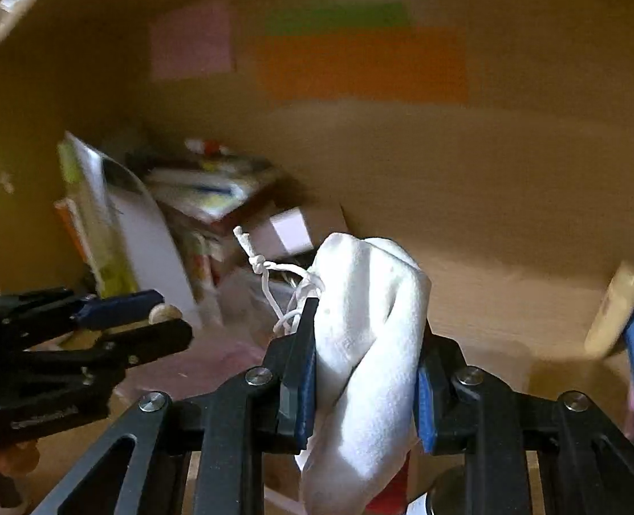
**Question:** How do the small bottle seen at (434, 511) and the white drawstring pouch seen at (365, 358) compare, which is closer to the camera? Tell me briefly.
**Answer:** Should be the white drawstring pouch.

**Question:** How do the surface at (148, 248) and the cream tube seen at (616, 312) compare, which is closer to the camera? Tell me briefly.
**Answer:** Should be the cream tube seen at (616, 312).

**Question:** How do the surface at (571, 334) and the surface at (235, 118) compare, which is closer to the camera? Tell me briefly.
**Answer:** Should be the surface at (571, 334).

**Question:** How do the surface at (504, 249) and the surface at (579, 41) compare, which is closer to the camera? Tell me briefly.
**Answer:** Should be the surface at (579, 41).

